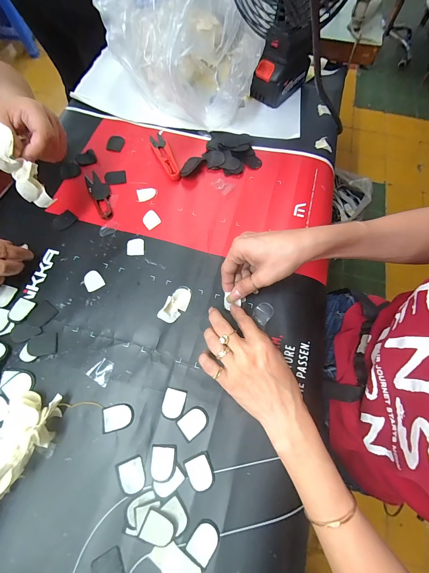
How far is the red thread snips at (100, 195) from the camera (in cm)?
41.2
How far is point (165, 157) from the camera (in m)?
0.436
